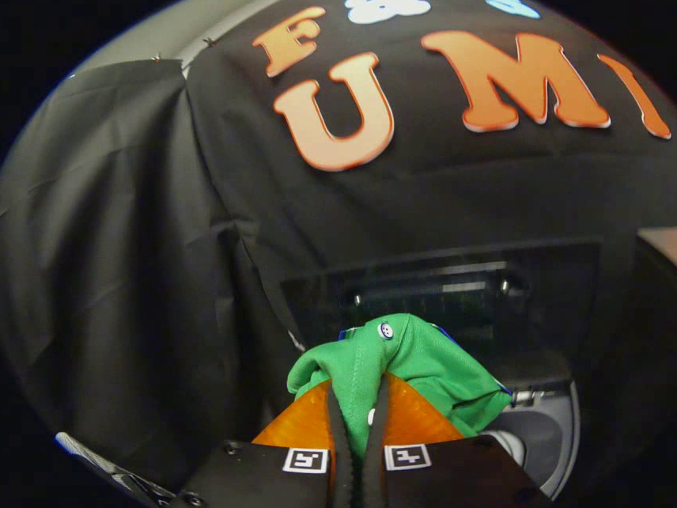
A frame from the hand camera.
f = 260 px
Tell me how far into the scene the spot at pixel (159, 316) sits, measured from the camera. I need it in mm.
667mm
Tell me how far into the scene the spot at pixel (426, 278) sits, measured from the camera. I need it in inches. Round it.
24in
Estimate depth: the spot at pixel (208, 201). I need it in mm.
801mm
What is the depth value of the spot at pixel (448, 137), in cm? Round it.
47cm
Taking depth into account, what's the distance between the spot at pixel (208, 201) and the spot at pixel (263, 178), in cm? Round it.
23cm
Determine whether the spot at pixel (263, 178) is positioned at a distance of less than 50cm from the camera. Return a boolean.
false
